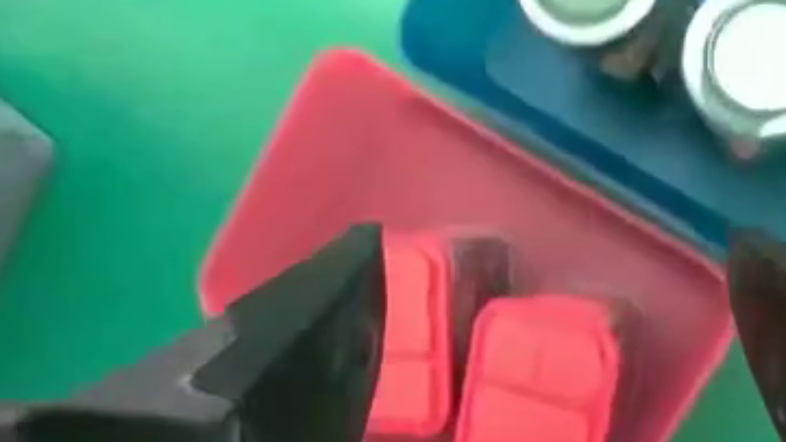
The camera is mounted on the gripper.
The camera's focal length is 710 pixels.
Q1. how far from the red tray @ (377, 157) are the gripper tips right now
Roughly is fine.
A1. Roughly 24cm.

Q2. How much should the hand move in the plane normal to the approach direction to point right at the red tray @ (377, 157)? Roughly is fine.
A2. Left by 6cm / down by 7cm.

